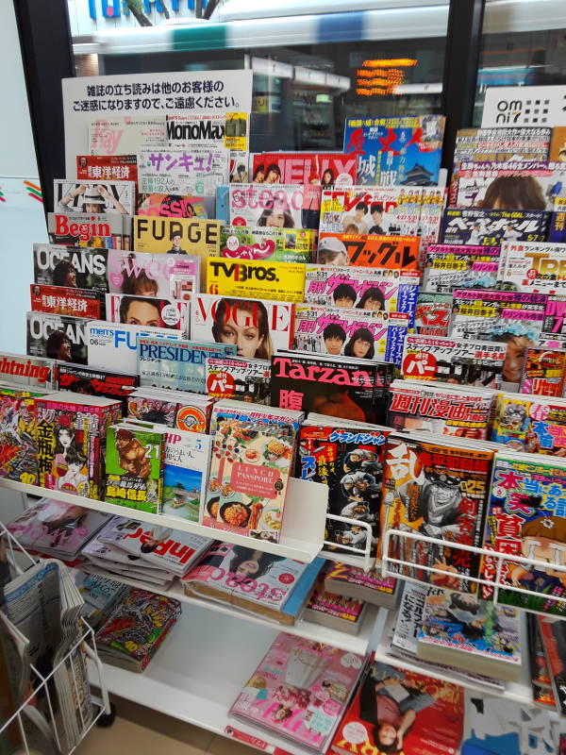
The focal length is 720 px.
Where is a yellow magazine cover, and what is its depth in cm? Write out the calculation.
Position in the image: (256, 279)
Edge pixels: (207, 275), (304, 283)
Apparent size = √((304 − 207)² + (283 − 275)²) = 97 px
True size ≈ 19.4 cm
Depth = focal length × true size / apparent size = 720 × 19.4 / 97 = 144.0 cm
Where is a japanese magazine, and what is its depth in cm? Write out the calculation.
Position in the image: (435, 504)
Edge pixels: (431, 436), (439, 585)
Apparent size = √((439 − 431)² + (585 − 436)²) = 149 px
True size ≈ 25.7 cm
Depth = focal length × true size / apparent size = 720 × 25.7 / 149 = 124.2 cm
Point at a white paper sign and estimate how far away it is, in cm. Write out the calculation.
Position in the image: (147, 99)
Edge pixels: (64, 114), (251, 80)
Apparent size = √((251 − 64)² + (114 − 80)²) = 190 px
True size ≈ 43.8 cm
Depth = focal length × true size / apparent size = 720 × 43.8 / 190 = 166.0 cm
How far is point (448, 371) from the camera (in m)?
1.310
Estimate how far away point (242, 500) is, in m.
1.303
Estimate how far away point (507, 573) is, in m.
1.215
